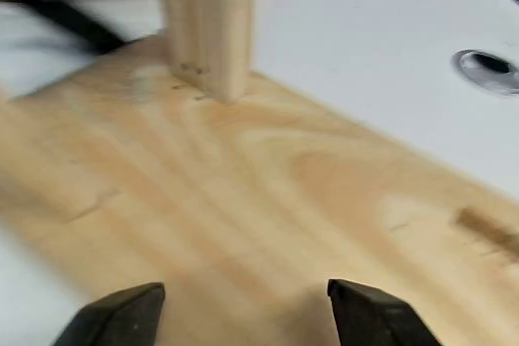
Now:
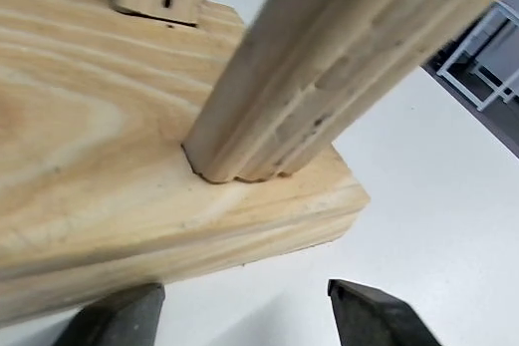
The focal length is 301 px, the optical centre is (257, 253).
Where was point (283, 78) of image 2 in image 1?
moved
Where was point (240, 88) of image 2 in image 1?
moved
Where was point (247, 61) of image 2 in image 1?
moved
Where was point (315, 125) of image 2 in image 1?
moved
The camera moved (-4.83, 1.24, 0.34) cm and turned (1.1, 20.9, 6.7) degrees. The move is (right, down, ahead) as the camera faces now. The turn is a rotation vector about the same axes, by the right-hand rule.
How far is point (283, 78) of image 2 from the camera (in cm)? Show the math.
In image 1: it moved, so can't triangulate
Depth ≈ 6.8 cm
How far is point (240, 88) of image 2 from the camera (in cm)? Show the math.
In image 1: it moved, so can't triangulate
Depth ≈ 7.3 cm
